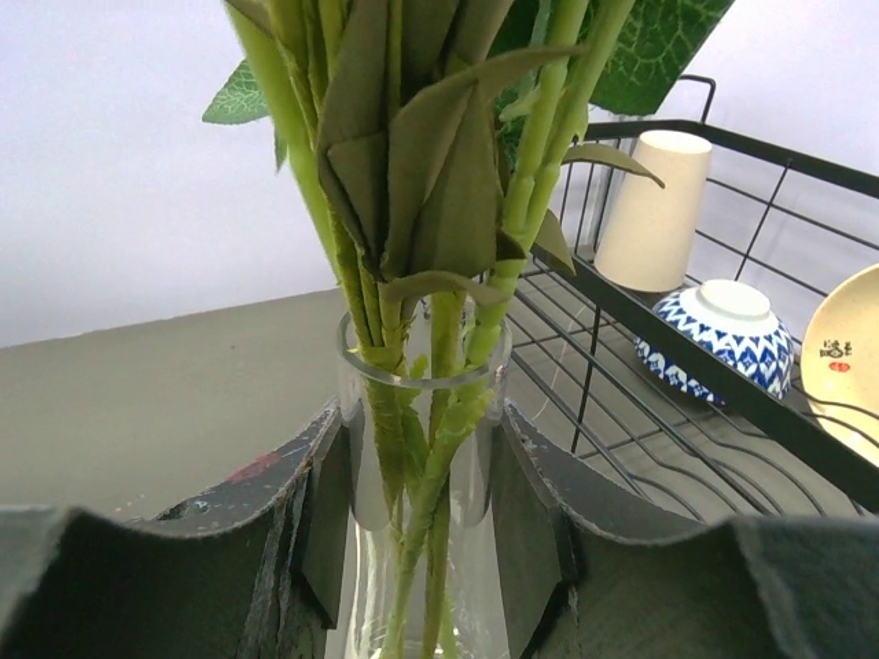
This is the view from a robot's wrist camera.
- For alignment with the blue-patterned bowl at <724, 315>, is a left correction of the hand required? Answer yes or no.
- no
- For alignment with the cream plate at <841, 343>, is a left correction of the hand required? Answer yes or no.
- no
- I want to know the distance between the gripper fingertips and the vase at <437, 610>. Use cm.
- 5.3 cm
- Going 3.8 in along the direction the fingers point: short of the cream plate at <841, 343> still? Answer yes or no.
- yes
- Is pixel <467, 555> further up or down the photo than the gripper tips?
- down
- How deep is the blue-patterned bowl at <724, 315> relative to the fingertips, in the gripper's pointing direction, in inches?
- 6.9 in
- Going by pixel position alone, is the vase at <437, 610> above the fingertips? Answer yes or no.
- no
